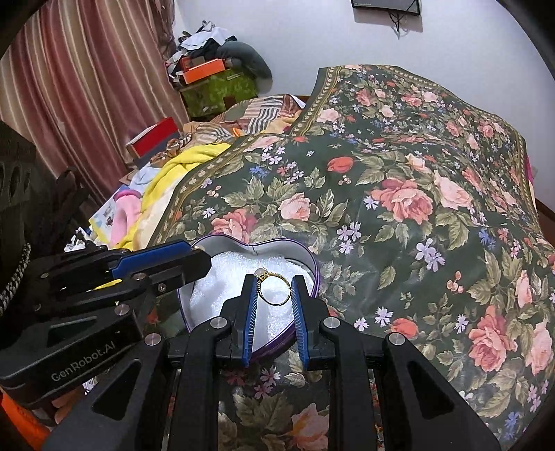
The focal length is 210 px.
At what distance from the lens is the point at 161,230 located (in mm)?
261

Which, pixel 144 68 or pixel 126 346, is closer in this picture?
pixel 126 346

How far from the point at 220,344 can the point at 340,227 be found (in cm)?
14.5

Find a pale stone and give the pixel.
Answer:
[260, 272]

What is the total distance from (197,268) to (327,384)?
0.374ft

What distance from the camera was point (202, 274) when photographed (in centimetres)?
12.4

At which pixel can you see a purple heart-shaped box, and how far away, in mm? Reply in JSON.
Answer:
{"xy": [314, 267], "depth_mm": 134}

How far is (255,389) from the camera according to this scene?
11.7cm

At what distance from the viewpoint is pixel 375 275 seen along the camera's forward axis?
0.150m

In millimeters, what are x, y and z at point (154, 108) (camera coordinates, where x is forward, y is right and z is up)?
(1290, -898, 936)

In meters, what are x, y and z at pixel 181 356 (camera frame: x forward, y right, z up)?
(0.060, -0.031, -0.044)

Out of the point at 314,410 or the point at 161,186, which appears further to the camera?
the point at 161,186

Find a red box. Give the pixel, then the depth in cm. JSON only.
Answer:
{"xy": [156, 137], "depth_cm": 91.8}

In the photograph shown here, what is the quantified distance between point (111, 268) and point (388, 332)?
0.192 metres

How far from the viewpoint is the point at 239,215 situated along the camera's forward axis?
209 millimetres

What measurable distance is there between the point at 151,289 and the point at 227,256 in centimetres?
8.0

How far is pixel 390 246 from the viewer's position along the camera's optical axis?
0.151m

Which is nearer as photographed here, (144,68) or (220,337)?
(220,337)

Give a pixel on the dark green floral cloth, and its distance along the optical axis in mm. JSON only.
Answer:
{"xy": [399, 194], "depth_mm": 169}

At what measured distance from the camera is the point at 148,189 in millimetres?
417

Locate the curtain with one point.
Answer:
(87,69)

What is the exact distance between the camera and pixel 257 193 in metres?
0.232
